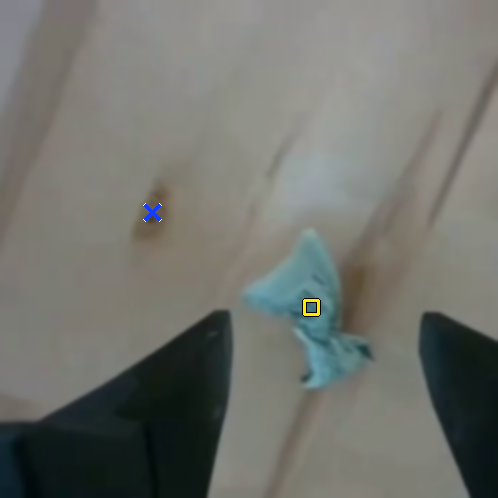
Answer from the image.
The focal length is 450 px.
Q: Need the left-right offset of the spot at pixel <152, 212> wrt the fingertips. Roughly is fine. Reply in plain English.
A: It's 50 mm to the left.
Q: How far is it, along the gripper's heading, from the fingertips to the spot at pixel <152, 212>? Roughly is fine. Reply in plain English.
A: About 32 mm.
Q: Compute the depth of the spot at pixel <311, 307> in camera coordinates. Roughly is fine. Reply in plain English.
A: 142 mm or so.
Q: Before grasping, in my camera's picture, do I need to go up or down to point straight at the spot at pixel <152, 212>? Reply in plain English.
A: Up.
